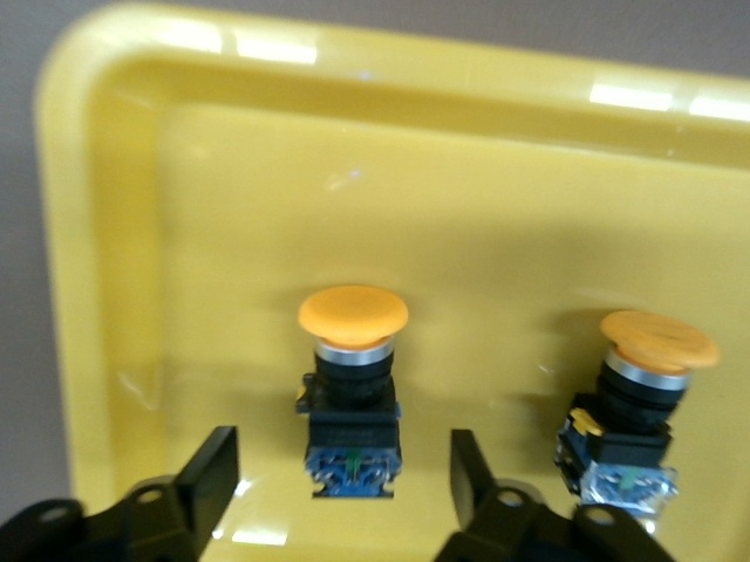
the yellow tray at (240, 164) up/down from approach axis (gripper frame) = 4.0 in up
the yellow tray L-R distance from jaws = 1.6 in left
the yellow tray depth = 6.6 in
